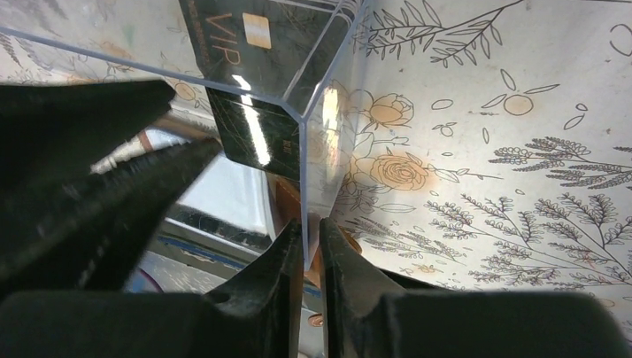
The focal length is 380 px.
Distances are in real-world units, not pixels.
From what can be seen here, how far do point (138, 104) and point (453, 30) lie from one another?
4.20 inches

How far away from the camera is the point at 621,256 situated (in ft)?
0.570

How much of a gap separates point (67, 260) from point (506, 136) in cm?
14.9

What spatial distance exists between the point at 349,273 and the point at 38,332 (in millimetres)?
66

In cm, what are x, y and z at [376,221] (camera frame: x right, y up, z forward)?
(3.6, -2.5, 22.8)

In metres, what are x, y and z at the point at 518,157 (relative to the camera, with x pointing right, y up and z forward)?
(0.080, 0.009, 0.151)

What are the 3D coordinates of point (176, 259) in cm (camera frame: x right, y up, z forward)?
(-16.0, -9.2, 43.6)

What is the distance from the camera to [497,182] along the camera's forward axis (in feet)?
0.545

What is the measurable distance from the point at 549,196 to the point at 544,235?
0.031 m

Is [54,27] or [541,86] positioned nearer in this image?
[541,86]

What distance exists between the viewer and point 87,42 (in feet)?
0.632

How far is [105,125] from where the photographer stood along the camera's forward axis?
0.419ft

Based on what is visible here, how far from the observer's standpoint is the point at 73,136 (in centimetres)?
12.1

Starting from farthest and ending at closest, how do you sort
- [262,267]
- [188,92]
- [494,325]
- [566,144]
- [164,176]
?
1. [188,92]
2. [566,144]
3. [164,176]
4. [262,267]
5. [494,325]

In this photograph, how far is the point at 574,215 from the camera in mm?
164

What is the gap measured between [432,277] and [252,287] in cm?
20.8

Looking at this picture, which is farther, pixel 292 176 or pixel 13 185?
pixel 292 176

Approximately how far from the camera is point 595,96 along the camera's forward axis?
120 mm

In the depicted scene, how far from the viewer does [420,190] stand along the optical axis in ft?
0.622

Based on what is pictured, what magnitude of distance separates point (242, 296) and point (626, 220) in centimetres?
16.4

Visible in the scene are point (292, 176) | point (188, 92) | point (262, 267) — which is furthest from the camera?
point (188, 92)

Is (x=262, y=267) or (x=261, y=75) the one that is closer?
(x=262, y=267)

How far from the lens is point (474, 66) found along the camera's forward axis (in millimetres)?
127
